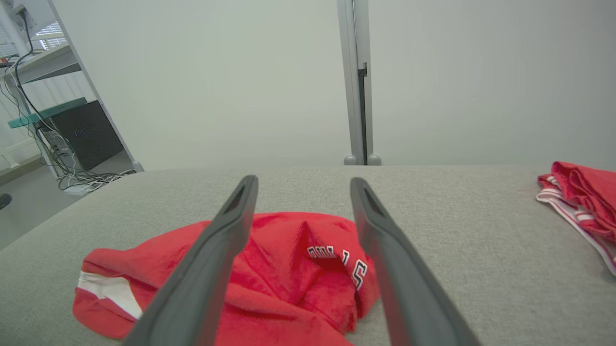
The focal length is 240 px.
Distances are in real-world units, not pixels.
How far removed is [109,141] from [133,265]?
7.927ft

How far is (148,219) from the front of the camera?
371mm

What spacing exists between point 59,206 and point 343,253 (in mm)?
2079

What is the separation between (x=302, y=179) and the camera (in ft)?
1.345

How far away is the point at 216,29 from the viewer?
64.6cm

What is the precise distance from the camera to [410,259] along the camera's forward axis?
67 mm

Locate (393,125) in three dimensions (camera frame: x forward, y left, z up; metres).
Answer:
(0.640, -0.236, 0.121)

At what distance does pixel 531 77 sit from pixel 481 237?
1.590ft

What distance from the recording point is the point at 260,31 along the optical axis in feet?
2.022

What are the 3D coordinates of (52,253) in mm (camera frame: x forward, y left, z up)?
(344, 396, -131)

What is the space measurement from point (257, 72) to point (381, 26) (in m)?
0.347

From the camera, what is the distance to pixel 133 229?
353mm

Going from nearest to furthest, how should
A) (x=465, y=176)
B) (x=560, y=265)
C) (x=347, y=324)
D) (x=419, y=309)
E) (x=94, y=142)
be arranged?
1. (x=419, y=309)
2. (x=347, y=324)
3. (x=560, y=265)
4. (x=465, y=176)
5. (x=94, y=142)

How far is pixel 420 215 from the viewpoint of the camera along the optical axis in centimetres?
28.0

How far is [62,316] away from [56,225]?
287 mm

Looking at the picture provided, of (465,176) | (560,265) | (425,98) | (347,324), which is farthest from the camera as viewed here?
(425,98)

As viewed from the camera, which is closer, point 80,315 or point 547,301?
point 547,301

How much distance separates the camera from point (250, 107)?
0.740 m

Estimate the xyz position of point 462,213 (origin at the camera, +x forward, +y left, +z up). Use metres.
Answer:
(0.273, -0.183, -0.051)

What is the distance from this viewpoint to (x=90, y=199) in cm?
50.3

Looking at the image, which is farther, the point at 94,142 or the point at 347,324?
the point at 94,142

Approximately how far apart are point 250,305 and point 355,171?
289mm

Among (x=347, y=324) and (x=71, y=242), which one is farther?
(x=71, y=242)
